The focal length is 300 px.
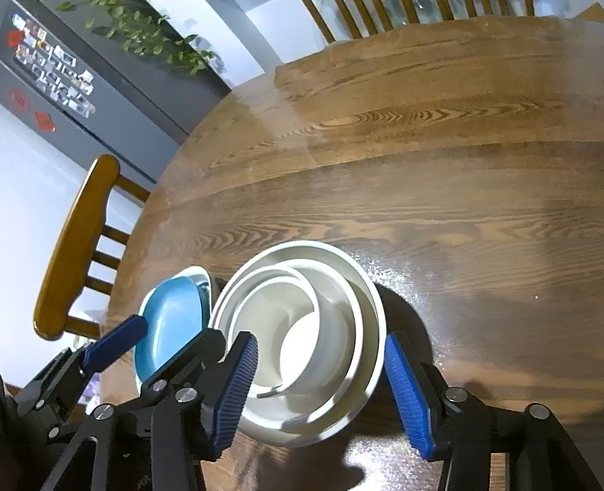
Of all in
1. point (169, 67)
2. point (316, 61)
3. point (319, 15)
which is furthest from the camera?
point (169, 67)

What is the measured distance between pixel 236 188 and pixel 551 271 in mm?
367

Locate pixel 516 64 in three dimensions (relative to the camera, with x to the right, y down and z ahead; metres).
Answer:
(0.264, -0.237, 0.246)

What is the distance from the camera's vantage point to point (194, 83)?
1182 mm

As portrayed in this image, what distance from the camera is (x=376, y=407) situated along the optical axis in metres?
0.182

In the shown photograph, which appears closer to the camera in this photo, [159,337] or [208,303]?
[208,303]

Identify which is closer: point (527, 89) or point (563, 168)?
point (563, 168)

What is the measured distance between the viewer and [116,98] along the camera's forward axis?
906mm

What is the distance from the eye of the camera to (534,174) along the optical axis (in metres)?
0.191

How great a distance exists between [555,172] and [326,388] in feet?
0.835

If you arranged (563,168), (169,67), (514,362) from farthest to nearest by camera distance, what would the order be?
(169,67), (563,168), (514,362)

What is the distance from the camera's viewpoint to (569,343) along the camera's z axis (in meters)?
0.128

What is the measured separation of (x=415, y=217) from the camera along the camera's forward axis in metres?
0.236

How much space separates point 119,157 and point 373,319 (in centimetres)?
156.7

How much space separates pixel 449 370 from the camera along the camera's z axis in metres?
0.169

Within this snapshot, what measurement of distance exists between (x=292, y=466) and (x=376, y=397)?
0.300 ft

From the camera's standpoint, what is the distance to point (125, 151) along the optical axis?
1.223 metres

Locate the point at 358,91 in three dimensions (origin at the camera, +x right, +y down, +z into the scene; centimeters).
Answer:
(7.4, -21.1, 35.9)

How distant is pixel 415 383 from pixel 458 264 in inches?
5.86

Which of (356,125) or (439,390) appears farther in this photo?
(356,125)

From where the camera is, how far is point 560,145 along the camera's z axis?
7.25 inches

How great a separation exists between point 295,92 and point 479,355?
44.8 cm

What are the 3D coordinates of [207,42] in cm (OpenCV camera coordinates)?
(-44.4, -93.0, 107.3)
